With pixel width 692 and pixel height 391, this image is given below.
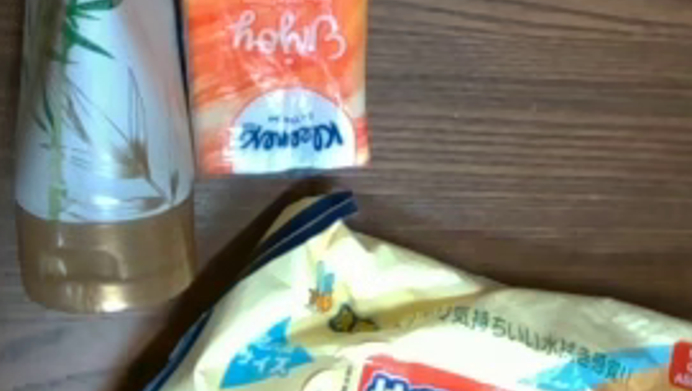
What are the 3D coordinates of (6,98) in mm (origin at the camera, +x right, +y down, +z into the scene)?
(-100, -29, 246)

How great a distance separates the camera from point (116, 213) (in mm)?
211

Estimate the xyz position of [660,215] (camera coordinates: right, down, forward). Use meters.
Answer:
(0.120, 0.008, 0.312)

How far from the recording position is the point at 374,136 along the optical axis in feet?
0.902

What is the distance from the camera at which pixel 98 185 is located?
20.6 cm

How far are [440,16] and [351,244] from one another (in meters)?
0.078

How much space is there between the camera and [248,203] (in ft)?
0.906

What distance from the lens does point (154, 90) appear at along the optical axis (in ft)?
0.683

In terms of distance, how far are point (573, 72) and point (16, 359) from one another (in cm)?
21.1

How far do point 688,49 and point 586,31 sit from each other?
0.041 metres

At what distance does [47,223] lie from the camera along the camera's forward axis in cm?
21.2

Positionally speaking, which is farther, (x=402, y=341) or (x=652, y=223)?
(x=652, y=223)

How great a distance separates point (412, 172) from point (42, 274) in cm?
12.4

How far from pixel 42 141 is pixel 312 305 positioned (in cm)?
10.5

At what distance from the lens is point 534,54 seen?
0.275m

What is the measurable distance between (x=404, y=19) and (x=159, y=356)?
0.469 ft

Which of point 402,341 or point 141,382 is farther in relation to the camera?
point 141,382

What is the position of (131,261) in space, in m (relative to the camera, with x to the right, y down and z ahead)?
(-0.055, 0.017, 0.218)

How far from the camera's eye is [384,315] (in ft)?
0.938

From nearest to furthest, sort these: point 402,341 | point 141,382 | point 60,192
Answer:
1. point 60,192
2. point 402,341
3. point 141,382

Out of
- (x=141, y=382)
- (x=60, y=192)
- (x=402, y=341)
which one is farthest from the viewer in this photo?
(x=141, y=382)

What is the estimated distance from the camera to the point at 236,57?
0.741ft

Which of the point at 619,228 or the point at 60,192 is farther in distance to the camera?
the point at 619,228
